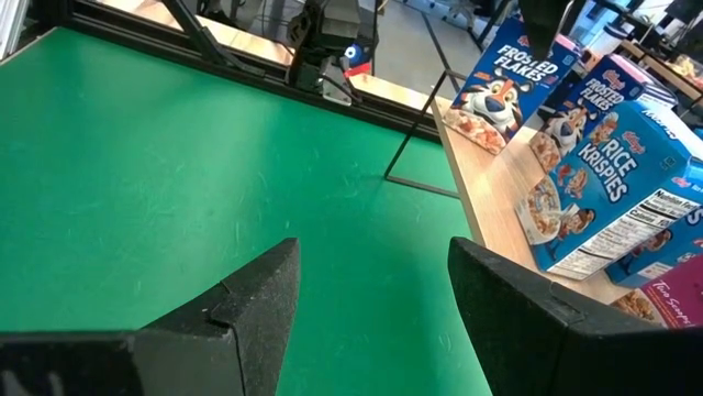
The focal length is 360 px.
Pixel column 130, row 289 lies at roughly 30.3 centimetres from the camera.
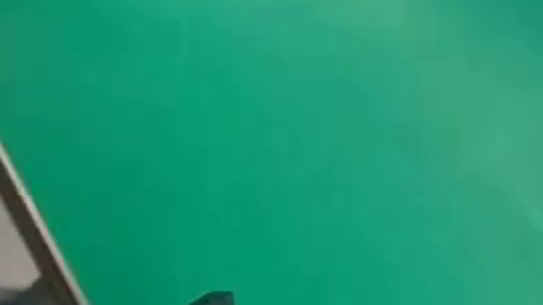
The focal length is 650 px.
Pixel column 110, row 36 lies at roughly 45.2 centimetres from the camera.
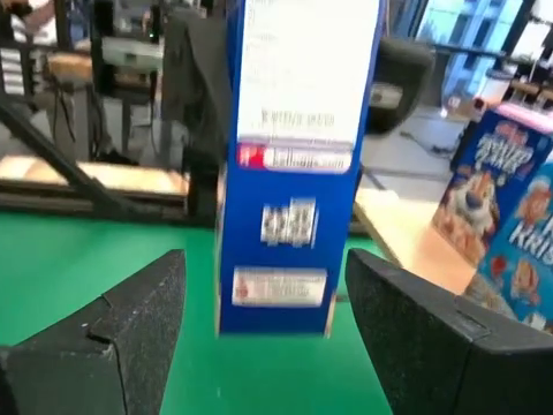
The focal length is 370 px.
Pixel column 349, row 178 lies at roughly 11.8 centimetres from the camera.
